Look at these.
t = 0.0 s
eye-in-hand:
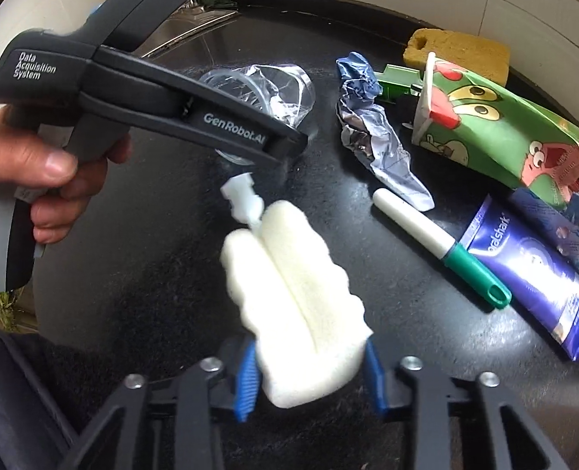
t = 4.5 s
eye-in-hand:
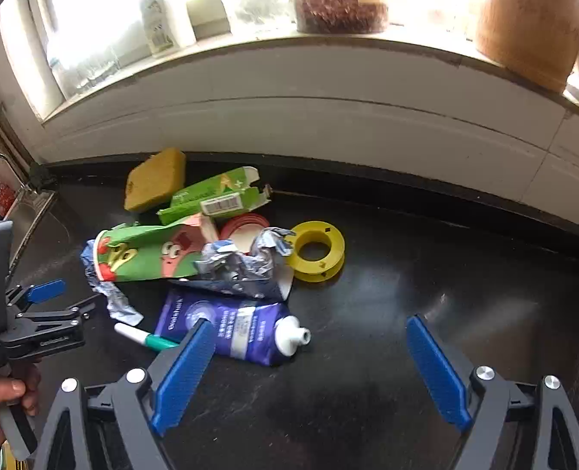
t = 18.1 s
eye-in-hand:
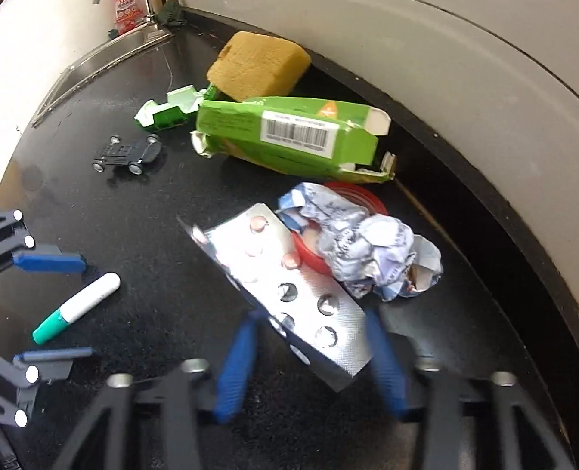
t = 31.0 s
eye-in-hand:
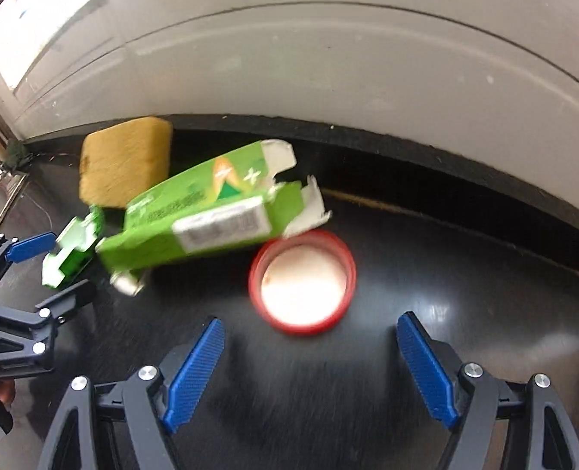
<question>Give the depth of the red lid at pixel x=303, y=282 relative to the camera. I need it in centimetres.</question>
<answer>12.7 centimeters</answer>
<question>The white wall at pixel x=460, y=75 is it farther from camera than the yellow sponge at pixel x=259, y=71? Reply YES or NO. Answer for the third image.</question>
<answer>NO</answer>
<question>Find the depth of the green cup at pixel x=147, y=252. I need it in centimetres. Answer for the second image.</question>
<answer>22.2 centimeters</answer>
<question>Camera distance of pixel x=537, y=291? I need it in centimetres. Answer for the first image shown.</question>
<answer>10.0 centimeters</answer>
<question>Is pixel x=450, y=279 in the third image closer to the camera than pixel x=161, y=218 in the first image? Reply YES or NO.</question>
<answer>YES</answer>
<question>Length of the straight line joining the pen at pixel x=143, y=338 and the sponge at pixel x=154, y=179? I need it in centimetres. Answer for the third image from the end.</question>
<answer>19.3 centimeters</answer>
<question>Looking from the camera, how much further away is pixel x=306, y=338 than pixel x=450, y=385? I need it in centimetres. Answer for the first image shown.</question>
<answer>3.2 centimeters</answer>
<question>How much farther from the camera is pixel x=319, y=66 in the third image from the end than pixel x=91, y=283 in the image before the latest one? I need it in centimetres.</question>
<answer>5.2 centimeters</answer>
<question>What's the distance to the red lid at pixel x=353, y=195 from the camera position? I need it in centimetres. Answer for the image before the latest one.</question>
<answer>13.5 centimeters</answer>
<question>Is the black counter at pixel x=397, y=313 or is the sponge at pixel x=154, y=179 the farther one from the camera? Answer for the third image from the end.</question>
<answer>the sponge</answer>
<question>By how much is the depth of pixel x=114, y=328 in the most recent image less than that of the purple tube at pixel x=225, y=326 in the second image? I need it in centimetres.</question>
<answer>7.4 centimeters</answer>
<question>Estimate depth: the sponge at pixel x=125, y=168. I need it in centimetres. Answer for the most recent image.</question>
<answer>15.6 centimeters</answer>
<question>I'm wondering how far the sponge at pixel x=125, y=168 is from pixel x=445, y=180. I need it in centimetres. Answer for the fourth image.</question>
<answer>20.2 centimeters</answer>
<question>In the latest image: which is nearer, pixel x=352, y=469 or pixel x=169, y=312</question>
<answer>pixel x=352, y=469</answer>
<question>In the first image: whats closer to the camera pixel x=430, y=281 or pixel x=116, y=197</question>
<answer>pixel x=430, y=281</answer>
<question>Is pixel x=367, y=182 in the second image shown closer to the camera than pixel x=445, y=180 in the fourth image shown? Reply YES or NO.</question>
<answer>NO</answer>
